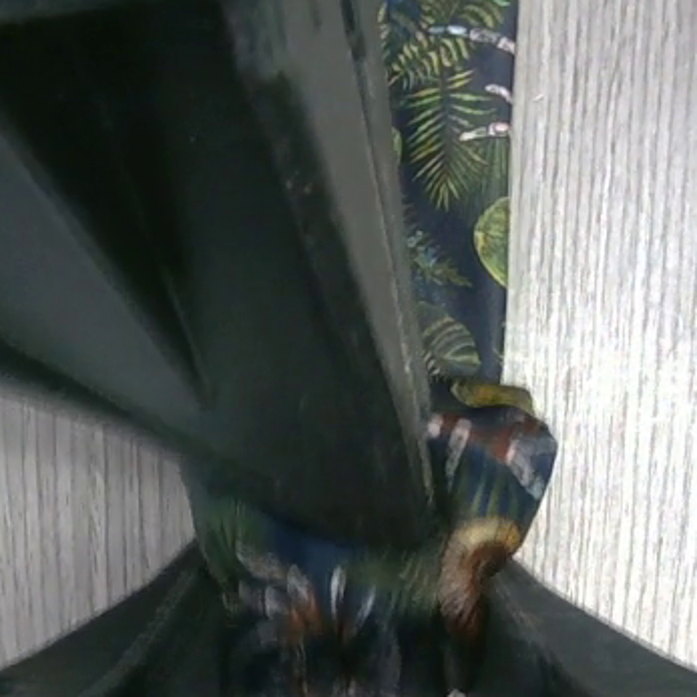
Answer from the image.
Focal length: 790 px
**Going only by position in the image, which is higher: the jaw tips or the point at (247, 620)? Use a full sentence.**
The jaw tips are higher in the image.

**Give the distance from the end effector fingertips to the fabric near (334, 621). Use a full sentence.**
Right now, the fabric near (334, 621) is 40 millimeters from the gripper tips.

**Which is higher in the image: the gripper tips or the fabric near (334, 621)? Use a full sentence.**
In the image, the gripper tips appear higher than the fabric near (334, 621).

